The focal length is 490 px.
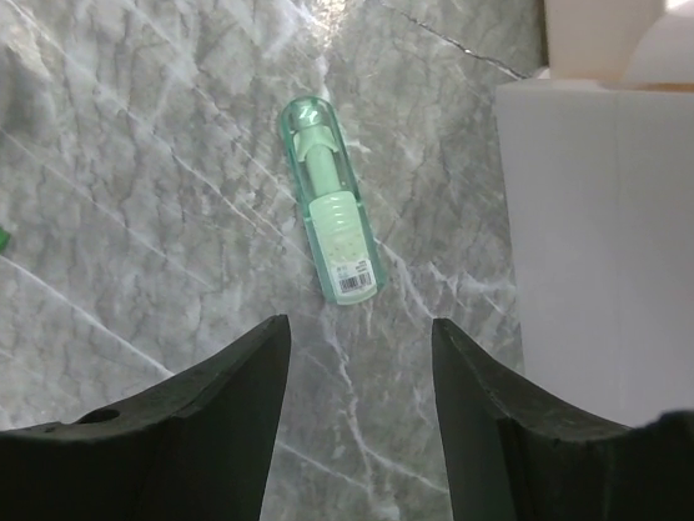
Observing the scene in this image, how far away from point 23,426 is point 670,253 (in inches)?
10.16

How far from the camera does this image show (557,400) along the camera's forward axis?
0.08 m

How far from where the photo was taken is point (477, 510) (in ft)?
0.26

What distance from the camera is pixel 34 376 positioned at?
0.21 metres

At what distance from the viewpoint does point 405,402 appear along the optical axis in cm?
25.0

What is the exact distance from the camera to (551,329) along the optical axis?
0.705 feet

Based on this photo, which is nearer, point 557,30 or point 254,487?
point 254,487

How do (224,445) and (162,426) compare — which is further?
(224,445)

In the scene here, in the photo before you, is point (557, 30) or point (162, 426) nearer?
point (162, 426)

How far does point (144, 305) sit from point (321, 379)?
8.6cm

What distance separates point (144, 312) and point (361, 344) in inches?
3.79

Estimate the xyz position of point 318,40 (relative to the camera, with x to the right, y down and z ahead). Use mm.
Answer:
(-10, -83, 186)

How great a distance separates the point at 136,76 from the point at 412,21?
0.10 metres

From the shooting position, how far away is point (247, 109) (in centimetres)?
18.9

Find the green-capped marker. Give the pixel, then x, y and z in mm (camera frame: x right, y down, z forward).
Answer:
(332,231), at (-6, -11, 198)

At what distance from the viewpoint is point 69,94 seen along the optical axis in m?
0.18

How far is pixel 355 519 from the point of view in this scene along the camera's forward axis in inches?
10.68

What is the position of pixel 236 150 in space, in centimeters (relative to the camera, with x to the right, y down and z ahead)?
(-4.3, -4.3, 19.4)
